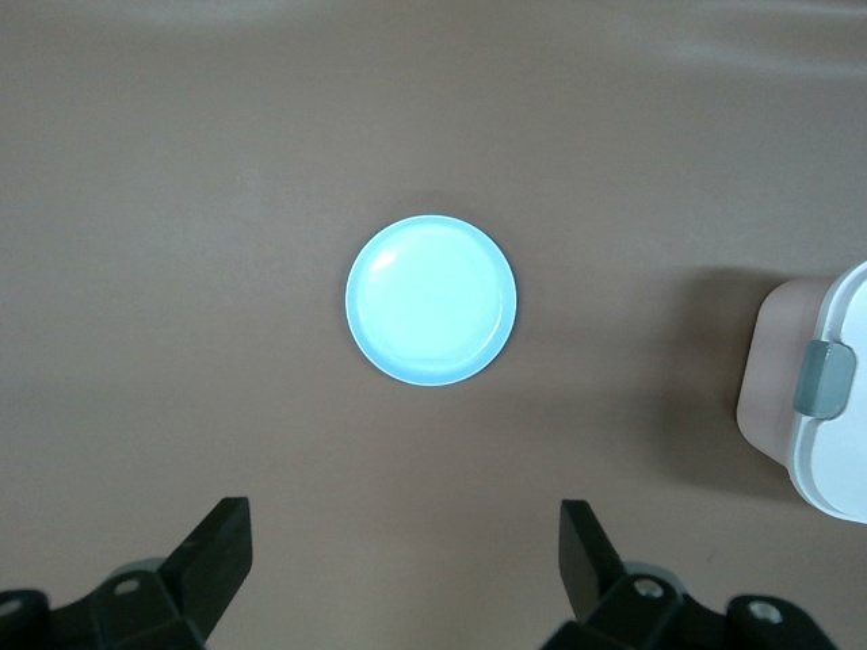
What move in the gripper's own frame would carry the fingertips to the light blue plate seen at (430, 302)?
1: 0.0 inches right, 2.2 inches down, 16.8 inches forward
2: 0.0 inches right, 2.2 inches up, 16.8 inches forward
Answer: 2
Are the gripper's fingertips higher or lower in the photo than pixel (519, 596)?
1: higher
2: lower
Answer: 1
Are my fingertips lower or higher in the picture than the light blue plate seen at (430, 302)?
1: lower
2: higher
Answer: 1
